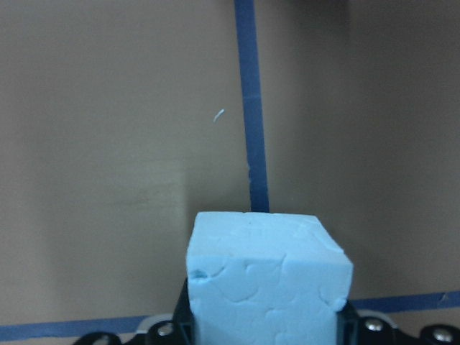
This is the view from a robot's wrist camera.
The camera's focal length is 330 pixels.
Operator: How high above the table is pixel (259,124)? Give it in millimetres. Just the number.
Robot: 0
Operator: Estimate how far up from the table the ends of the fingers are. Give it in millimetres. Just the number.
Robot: 24
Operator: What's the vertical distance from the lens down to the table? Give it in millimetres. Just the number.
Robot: 174
